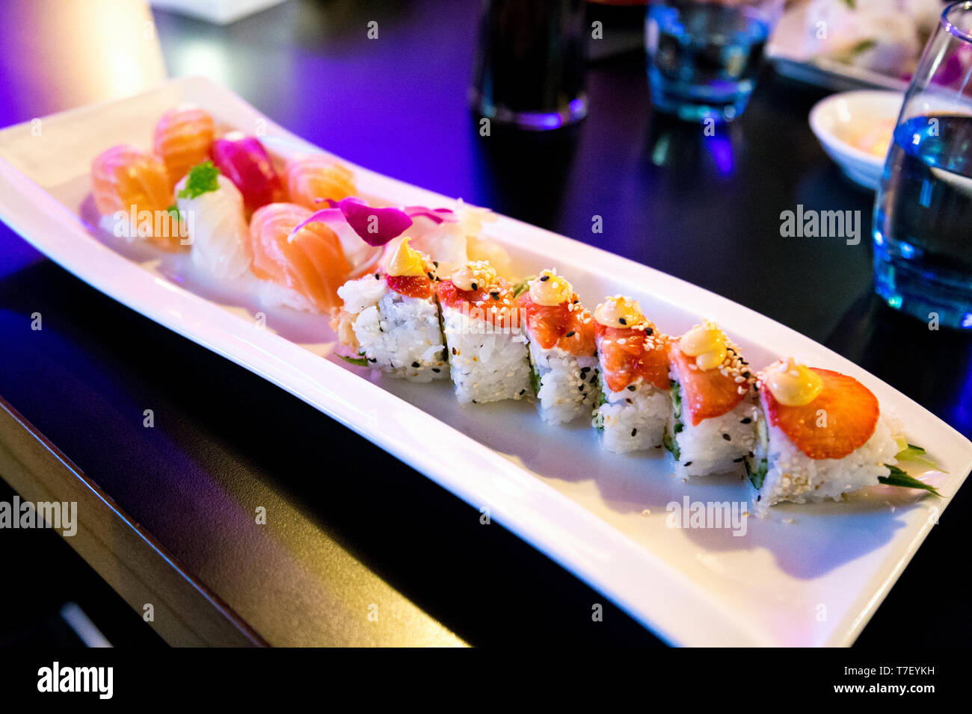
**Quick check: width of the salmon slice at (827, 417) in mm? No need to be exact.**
32

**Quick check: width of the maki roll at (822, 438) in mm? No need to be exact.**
39

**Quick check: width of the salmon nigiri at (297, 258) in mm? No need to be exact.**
31

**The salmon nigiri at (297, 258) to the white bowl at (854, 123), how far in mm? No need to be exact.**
284

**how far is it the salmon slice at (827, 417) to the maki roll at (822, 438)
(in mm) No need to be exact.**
6

